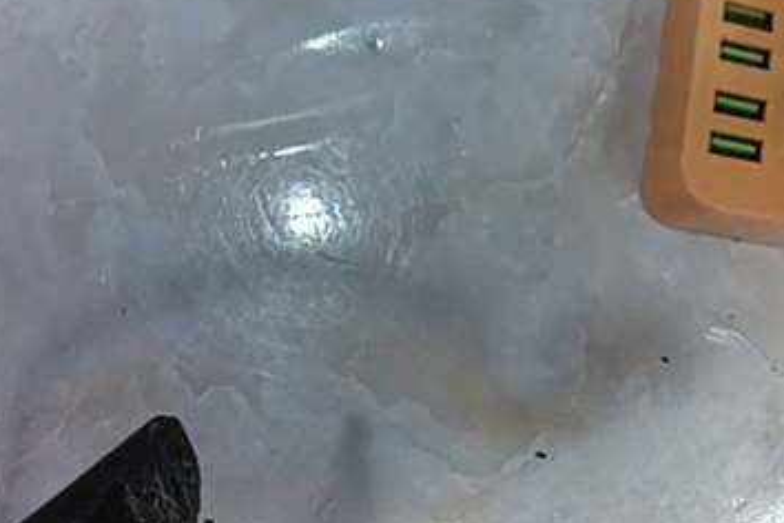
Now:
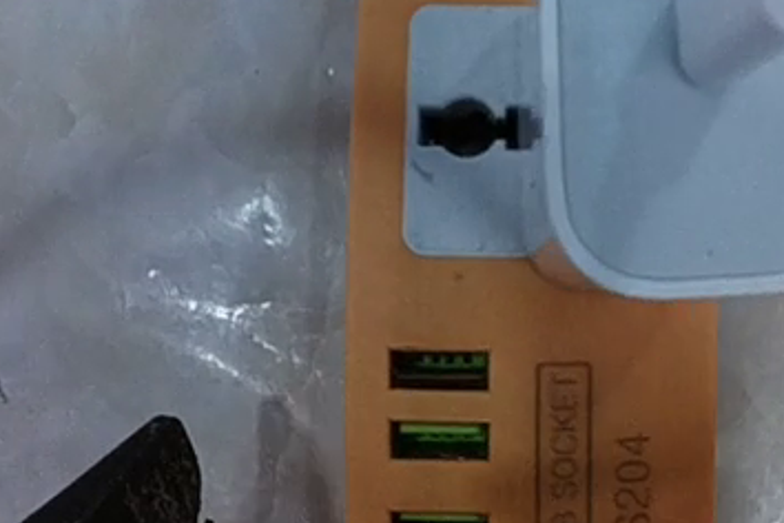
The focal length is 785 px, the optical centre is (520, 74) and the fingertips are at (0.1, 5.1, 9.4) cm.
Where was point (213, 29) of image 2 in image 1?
out of view
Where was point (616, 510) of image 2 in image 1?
out of view
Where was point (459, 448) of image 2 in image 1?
[752, 63]
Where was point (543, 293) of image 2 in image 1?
out of view
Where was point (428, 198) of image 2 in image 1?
out of view
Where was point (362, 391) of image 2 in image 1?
[708, 19]
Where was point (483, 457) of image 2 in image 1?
[766, 69]
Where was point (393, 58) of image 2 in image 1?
out of view
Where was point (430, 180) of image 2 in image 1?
out of view
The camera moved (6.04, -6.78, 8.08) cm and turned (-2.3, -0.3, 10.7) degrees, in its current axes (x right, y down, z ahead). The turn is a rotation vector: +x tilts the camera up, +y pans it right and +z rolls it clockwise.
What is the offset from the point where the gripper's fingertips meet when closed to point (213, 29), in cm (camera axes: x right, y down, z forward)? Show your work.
Same point in image 1: out of view, so can't triangulate
Depth: about 13.7 cm
Right of the camera: about -5.7 cm
Down from the camera: about -0.8 cm
From the fingertips = (right, down, depth) - fingertips = (-5.7, -0.8, 13.7) - (0.1, 5.1, 9.4) = (-5.8, -5.9, 4.3) cm
Is that point where the fingertips would close? no
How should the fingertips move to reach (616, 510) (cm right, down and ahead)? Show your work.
Same point in image 1: out of view, so can't triangulate
Depth: about 9.0 cm
Right of the camera: about 1.2 cm
Down from the camera: about 5.6 cm
From the fingertips = (right, down, depth) - fingertips = (1.2, 5.6, 9.0) - (0.1, 5.1, 9.4) = (1.1, 0.5, -0.4) cm
Is that point where the fingertips would close? yes
